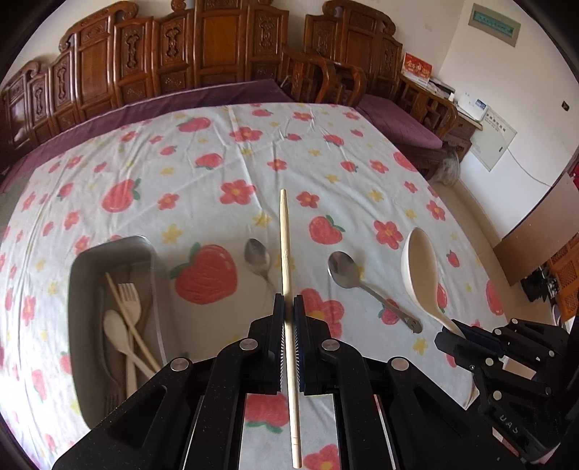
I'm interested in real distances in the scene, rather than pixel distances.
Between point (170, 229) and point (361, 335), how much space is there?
0.919ft

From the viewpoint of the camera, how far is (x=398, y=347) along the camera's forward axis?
0.758 ft

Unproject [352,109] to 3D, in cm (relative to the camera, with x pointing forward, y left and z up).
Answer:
(60.6, -20.7, 44.5)

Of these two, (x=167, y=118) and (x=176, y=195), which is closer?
(x=176, y=195)

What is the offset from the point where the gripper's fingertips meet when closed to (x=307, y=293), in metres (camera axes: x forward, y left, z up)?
(0.126, -0.022, -0.021)

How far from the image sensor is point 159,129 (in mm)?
409

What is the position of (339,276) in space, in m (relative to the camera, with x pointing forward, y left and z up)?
(0.261, -0.061, -0.036)

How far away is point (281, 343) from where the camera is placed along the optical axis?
0.279 ft

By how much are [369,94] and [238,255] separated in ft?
4.727

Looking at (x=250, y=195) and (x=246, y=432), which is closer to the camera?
(x=246, y=432)

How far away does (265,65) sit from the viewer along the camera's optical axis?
0.879 metres

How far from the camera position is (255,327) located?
3.72 inches

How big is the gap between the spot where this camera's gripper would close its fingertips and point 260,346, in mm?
53

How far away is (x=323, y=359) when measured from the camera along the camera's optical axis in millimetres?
75

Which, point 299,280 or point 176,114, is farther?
point 176,114

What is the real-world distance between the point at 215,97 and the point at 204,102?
0.237ft

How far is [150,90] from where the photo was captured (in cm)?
75.8

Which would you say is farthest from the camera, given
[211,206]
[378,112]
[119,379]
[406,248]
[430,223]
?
[378,112]

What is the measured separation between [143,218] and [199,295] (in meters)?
0.156

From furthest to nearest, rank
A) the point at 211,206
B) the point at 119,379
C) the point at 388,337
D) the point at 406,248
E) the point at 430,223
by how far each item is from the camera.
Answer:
the point at 430,223 > the point at 211,206 > the point at 388,337 > the point at 119,379 > the point at 406,248

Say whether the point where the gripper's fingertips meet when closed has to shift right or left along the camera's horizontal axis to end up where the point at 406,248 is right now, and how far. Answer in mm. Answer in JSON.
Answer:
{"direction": "right", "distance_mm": 77}

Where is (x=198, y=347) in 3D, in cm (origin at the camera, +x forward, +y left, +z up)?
(20.3, 9.6, -10.6)

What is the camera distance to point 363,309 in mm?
254

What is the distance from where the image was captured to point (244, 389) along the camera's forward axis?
66mm

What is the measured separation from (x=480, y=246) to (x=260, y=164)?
1.594m

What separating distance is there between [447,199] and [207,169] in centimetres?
164.0

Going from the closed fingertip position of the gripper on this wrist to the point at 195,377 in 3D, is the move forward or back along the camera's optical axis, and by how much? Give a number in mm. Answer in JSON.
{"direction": "back", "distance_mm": 64}
